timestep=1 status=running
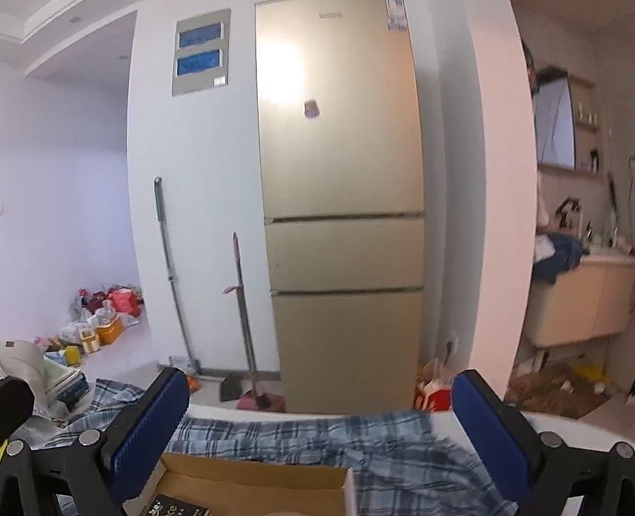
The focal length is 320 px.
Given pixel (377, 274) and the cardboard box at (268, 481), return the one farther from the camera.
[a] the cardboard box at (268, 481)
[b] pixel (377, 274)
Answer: b
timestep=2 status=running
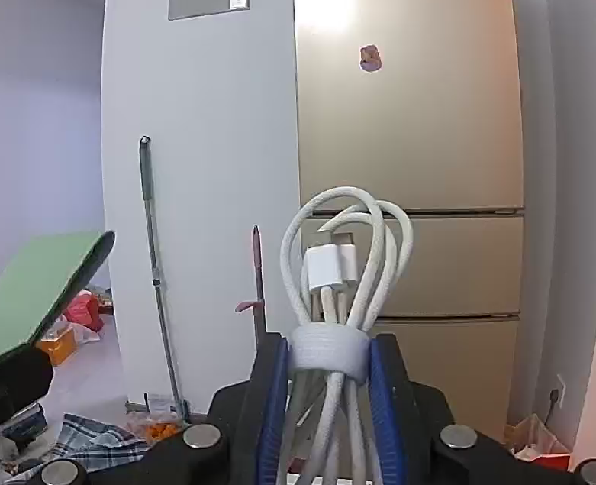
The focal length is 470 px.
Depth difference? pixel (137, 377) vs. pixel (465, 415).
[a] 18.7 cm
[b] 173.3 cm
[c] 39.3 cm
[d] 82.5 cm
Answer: d
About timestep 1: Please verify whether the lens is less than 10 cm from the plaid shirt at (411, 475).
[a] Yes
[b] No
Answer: b
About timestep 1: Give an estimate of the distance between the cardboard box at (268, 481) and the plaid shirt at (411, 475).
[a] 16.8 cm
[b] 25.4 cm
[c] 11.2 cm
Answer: a
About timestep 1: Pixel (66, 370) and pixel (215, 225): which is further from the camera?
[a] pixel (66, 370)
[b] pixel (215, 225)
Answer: b
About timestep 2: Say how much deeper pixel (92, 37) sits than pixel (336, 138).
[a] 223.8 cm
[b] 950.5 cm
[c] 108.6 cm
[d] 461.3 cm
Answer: a
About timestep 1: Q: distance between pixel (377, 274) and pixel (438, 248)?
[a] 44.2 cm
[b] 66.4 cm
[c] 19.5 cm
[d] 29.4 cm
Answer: b
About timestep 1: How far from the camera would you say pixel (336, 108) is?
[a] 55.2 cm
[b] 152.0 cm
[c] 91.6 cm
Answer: c
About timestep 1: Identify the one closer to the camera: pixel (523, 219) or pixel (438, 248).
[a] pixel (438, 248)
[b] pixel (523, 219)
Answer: b
